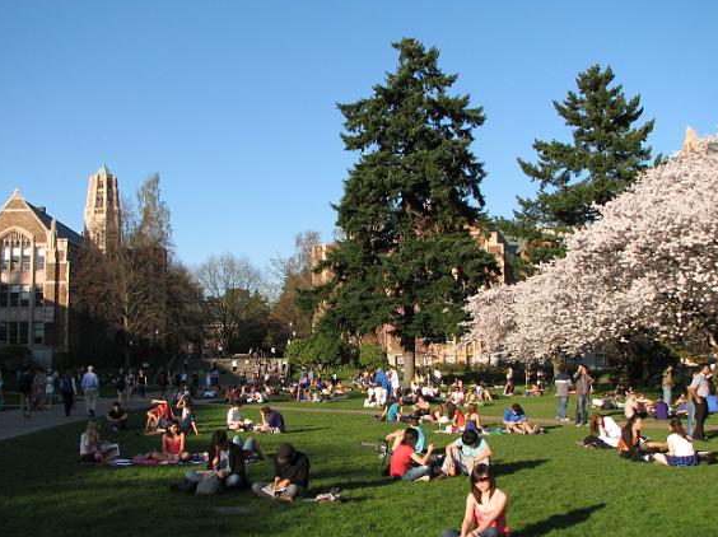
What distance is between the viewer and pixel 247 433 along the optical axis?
927 inches

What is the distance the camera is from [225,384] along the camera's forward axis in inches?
2569

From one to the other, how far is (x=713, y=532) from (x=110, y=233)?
2625 inches

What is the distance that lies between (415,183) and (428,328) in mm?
8360

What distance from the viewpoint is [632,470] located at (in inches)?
590

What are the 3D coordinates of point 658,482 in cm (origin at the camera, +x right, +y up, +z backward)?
(493, -352, -1342)

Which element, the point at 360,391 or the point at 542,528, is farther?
the point at 360,391

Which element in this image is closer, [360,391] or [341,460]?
[341,460]

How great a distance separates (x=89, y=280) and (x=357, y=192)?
32.7 metres

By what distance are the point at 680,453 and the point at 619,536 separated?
22.7 feet

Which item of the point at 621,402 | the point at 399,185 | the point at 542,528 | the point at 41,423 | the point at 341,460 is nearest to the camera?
the point at 542,528

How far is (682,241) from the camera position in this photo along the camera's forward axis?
26689 millimetres

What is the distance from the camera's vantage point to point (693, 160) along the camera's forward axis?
3188 centimetres

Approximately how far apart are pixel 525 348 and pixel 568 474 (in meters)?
31.4

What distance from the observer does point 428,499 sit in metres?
12.2

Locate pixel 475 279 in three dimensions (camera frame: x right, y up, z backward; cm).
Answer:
(649, -60, -4560)

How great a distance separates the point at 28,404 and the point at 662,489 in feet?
75.7

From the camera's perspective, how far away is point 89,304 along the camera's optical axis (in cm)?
7319

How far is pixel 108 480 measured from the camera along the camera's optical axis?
1425cm

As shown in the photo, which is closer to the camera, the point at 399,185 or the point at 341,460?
the point at 341,460

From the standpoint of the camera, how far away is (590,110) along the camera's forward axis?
46775mm

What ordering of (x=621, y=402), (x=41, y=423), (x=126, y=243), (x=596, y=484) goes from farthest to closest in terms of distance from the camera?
(x=126, y=243) → (x=621, y=402) → (x=41, y=423) → (x=596, y=484)

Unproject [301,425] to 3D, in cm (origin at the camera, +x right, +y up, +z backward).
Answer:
(-183, -497, -2589)
